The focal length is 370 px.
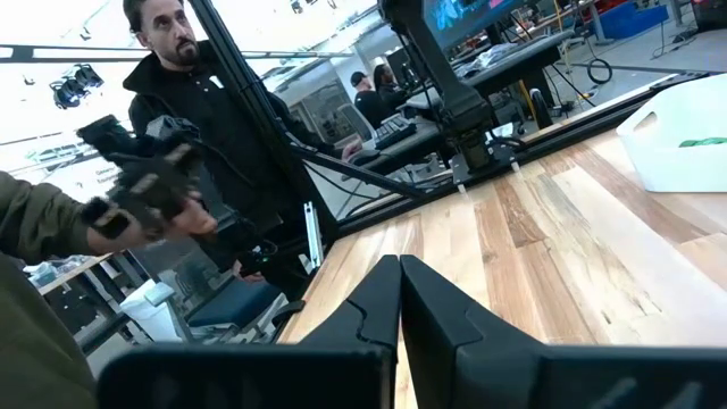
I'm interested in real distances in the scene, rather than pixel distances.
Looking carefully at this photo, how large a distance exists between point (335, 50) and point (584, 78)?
2.89m

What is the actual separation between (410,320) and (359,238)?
69.5cm

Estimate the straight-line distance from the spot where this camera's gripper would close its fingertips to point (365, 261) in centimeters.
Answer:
55.1

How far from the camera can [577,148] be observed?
0.65m

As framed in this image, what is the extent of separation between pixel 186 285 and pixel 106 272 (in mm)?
1254

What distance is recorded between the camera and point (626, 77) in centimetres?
352.0

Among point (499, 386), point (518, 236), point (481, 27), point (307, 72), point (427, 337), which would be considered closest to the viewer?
point (499, 386)

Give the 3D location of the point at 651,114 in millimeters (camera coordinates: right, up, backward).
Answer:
(351, 112, -445)

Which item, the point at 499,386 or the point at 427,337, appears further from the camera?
the point at 427,337

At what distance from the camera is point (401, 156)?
3.680 feet

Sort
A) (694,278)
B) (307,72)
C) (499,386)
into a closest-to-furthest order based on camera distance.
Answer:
(499,386)
(694,278)
(307,72)

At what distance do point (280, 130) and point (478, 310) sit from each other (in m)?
0.75

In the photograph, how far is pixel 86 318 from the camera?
2.69 metres

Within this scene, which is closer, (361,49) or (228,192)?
(228,192)

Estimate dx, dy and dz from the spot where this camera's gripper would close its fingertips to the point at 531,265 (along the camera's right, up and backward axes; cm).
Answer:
(17.9, -4.9, -30.9)

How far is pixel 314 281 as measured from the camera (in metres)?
0.69

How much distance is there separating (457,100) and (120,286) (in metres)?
2.96

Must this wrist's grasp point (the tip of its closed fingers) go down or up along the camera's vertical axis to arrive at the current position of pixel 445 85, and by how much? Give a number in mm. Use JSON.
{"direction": "up", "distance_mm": 244}

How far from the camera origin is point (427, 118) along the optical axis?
4.028 feet

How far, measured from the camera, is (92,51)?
3.17 metres

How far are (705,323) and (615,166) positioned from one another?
32.2 centimetres

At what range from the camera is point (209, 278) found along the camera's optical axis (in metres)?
2.06

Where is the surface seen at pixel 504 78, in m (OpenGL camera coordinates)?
(0.424, 0.382, -1.104)

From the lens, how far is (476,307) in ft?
0.23

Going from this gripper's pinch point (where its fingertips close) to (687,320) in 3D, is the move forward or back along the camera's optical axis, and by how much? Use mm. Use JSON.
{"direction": "forward", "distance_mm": 160}

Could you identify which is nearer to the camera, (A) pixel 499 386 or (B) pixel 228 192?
(A) pixel 499 386

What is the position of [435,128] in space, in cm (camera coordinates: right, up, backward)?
(21.7, 23.4, -111.9)
